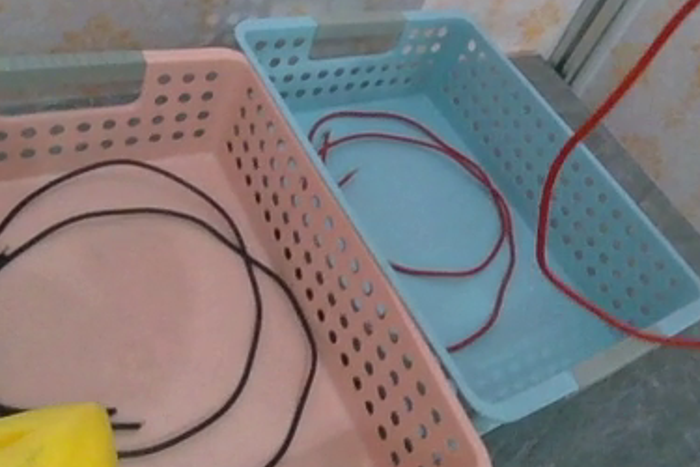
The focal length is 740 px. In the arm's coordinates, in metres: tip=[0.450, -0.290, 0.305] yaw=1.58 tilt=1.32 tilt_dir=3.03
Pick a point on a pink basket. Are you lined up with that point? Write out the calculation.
Pink basket: pixel (126, 316)
Where the gripper would land, going straight down: below the picture
Gap right in the picture ≈ -0.052 m
Gap up in the picture ≈ 0.193 m
Picture right, in the arm's axes = (cos(yaw), sin(yaw)) = (cos(1.58), sin(1.58)) = (-0.009, 1.000)
Picture up, in the arm's axes = (-sin(yaw), cos(yaw)) = (-1.000, -0.009)
Move = gap right * picture right + gap up * picture up = -0.052 * (-0.009, 1.000) + 0.193 * (-1.000, -0.009) = (-0.193, -0.054) m
New position = tip + move = (0.450, -0.290) + (-0.193, -0.054) = (0.257, -0.344) m
Distance to move = sqrt((-0.193)^2 + (-0.054)^2) = 0.200 m
Lined up (within 0.02 m)? 0.200 >= 0.02, so no
